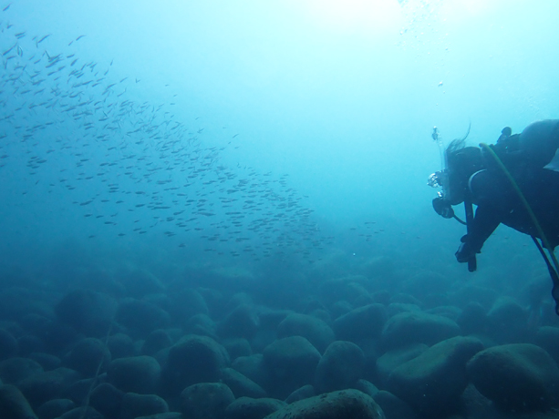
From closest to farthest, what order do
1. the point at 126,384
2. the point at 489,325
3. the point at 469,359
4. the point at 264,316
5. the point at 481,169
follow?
the point at 481,169
the point at 469,359
the point at 126,384
the point at 489,325
the point at 264,316

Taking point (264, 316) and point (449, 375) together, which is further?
point (264, 316)

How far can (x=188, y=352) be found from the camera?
250 inches

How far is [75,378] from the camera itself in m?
6.62

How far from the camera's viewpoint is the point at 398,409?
476 centimetres

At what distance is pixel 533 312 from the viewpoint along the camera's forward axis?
26.4 feet

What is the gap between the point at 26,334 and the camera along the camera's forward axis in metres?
8.82

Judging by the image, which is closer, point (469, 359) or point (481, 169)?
point (481, 169)

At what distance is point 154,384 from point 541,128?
282 inches

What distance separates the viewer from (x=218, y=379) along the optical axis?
20.2 feet

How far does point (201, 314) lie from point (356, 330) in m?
4.76

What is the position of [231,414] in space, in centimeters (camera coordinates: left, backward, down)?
(67, -455, 286)

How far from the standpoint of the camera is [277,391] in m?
6.11

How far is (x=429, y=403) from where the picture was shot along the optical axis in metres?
4.56

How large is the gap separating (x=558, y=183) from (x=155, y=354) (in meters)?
8.30

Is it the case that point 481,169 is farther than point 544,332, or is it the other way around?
point 544,332

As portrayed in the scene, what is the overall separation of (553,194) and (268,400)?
4390mm

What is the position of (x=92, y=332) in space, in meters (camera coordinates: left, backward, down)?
(5.18, -9.08, 3.43)

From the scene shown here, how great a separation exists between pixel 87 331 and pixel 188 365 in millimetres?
4621

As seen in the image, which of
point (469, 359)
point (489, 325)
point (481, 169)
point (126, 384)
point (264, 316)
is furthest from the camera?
point (264, 316)

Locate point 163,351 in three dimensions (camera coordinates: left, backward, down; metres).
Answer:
(2.79, -7.90, 3.42)

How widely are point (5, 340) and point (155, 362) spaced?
14.9 ft

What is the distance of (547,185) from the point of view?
11.6ft
